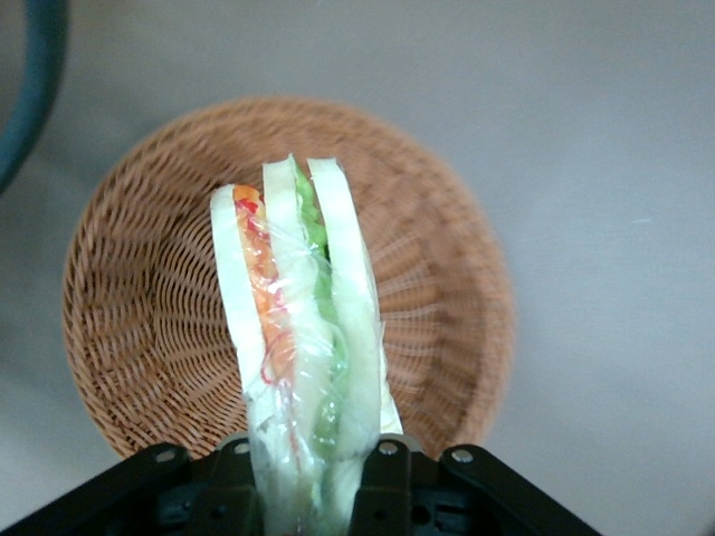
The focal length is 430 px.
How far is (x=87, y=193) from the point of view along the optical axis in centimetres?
32.5

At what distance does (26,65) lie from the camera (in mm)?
311

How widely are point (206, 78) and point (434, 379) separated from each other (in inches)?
10.53

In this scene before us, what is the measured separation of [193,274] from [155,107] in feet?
0.40

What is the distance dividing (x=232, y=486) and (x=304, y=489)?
1.8 cm

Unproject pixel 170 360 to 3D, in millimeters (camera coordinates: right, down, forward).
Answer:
(-146, 66, 331)

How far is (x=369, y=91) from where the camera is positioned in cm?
29.8

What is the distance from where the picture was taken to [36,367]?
353 mm

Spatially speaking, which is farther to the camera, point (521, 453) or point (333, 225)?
point (521, 453)

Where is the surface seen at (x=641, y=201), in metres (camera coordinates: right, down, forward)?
(0.195, -0.050, 0.298)

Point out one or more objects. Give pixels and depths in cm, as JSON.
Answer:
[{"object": "sandwich", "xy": [301, 335], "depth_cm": 11.6}, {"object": "basket", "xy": [146, 335], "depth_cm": 32.6}]

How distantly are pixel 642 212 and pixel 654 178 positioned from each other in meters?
0.02

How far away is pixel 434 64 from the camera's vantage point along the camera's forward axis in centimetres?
29.2

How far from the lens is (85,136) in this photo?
317mm

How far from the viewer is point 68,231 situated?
331 millimetres

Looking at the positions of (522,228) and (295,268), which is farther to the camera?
(522,228)

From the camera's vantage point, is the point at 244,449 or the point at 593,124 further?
the point at 593,124

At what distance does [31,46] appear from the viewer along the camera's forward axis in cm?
30.8
